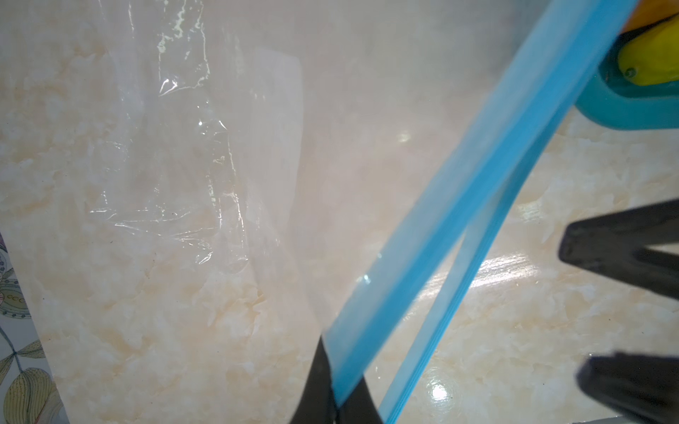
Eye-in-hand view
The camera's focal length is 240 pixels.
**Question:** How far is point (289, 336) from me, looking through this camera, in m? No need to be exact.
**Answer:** ~0.25 m

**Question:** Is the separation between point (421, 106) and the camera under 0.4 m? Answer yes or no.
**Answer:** Yes

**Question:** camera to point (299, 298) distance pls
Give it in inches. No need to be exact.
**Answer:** ~10 in

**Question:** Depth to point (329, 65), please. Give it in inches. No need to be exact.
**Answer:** ~8 in

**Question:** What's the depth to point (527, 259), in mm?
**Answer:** ~223 mm

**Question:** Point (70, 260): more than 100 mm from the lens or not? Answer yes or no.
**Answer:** Yes

